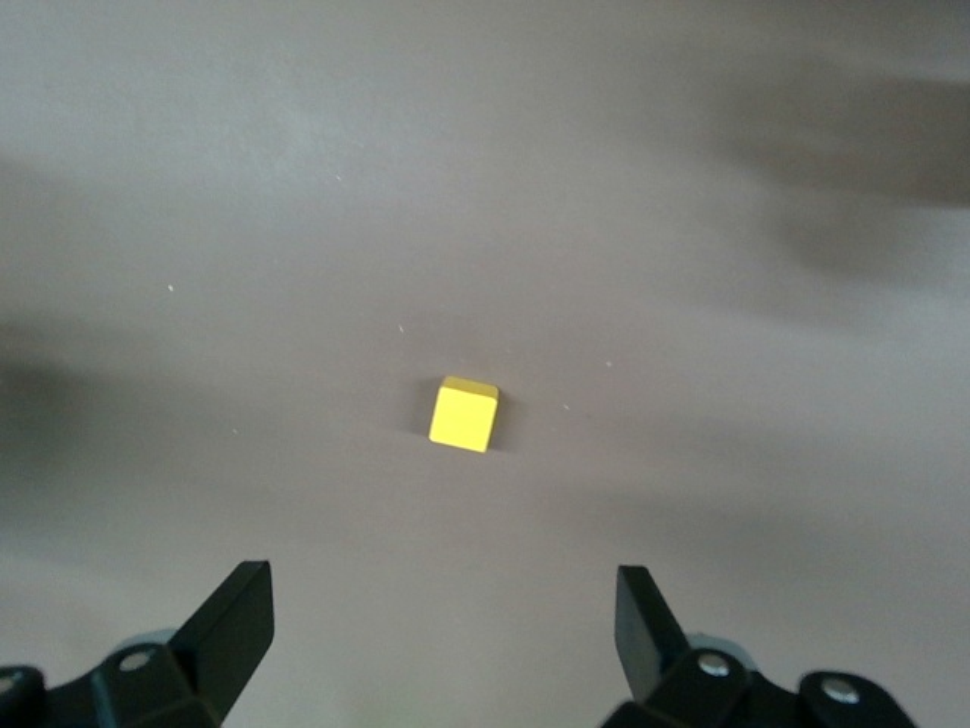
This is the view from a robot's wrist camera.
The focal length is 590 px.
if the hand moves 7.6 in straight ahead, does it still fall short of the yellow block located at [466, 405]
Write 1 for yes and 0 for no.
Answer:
1
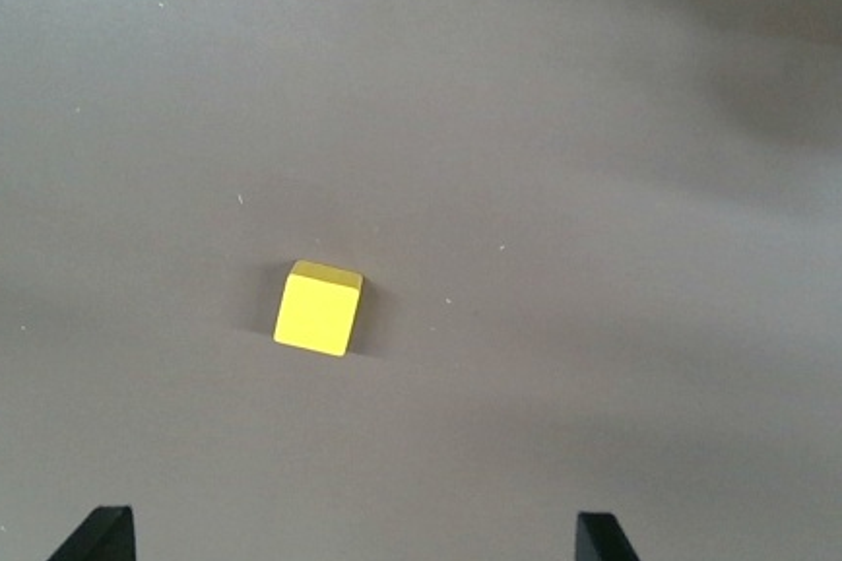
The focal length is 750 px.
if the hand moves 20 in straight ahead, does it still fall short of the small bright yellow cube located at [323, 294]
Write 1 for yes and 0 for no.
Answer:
0
